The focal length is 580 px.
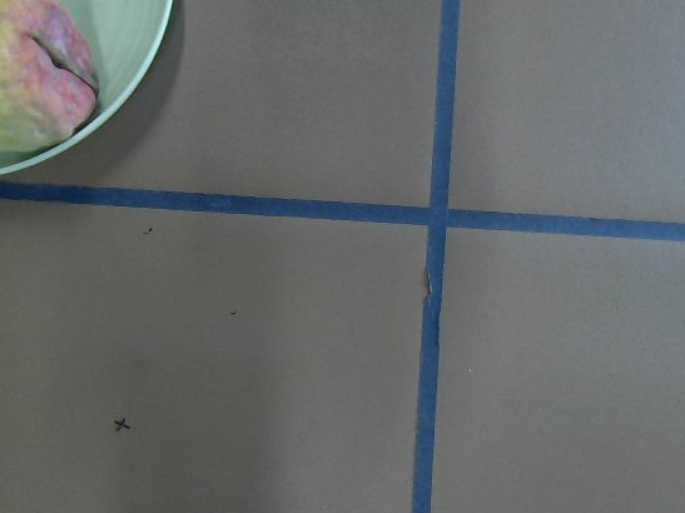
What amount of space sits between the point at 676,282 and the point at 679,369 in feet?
0.161

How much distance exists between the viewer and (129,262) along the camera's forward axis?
0.316 metres

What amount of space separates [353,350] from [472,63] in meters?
0.175

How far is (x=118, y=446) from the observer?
0.312 meters

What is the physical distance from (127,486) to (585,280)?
27.7 centimetres

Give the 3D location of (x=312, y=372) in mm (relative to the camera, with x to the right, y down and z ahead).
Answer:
(-17, 64, 318)

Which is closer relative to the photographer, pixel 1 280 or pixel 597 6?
pixel 1 280

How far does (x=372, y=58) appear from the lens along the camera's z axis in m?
0.326

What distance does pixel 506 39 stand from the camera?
33.0 cm

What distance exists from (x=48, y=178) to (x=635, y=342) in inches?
13.33

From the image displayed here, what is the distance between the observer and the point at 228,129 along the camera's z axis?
1.054 ft

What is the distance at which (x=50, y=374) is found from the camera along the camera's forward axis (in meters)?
0.312

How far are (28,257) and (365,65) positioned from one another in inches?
8.44

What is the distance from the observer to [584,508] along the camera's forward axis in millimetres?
322

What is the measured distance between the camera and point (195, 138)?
1.050ft

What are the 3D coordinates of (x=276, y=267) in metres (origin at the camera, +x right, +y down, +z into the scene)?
(-0.037, 0.006, 0.320)

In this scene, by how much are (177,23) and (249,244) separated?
0.429ft

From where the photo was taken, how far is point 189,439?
1.030 ft

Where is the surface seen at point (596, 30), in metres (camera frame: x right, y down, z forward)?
(0.144, -0.128, 0.333)
